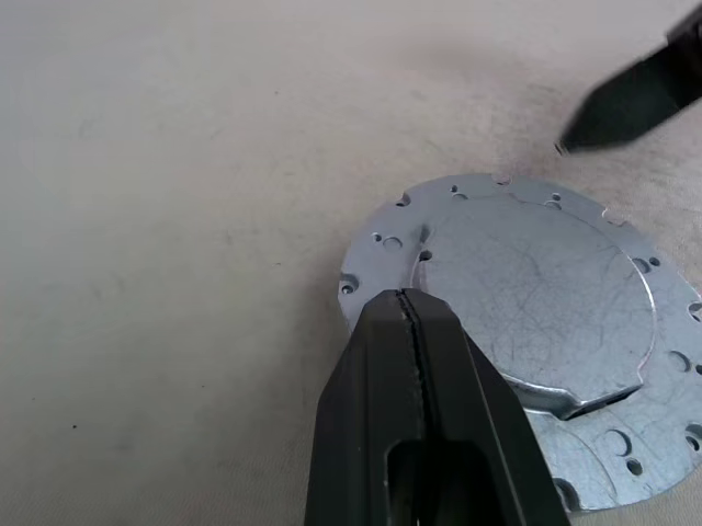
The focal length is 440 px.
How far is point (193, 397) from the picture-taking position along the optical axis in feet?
0.421

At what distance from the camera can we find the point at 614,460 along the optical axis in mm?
86

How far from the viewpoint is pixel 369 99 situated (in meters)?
0.229

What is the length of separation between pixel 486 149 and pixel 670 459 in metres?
0.154

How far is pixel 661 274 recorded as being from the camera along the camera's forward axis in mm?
115

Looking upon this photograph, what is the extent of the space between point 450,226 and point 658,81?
11.4 centimetres

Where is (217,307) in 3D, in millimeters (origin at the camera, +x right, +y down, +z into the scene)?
(-47, 14, 149)

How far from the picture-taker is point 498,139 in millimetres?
213

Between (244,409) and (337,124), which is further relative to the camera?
(337,124)

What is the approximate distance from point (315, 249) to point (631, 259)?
0.336ft

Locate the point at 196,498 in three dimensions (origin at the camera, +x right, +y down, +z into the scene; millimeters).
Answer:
(-42, 61, 113)

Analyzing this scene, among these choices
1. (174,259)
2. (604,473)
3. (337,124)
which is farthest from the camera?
(337,124)

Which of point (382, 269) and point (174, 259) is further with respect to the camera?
point (174, 259)

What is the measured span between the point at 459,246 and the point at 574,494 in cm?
6.1

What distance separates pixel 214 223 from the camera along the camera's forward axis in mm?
172

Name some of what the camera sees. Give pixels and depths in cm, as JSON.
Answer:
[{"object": "wide flat silver plate", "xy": [538, 285], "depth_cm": 11.0}]

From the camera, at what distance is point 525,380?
0.094 meters

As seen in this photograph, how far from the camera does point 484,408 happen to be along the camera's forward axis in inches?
2.35
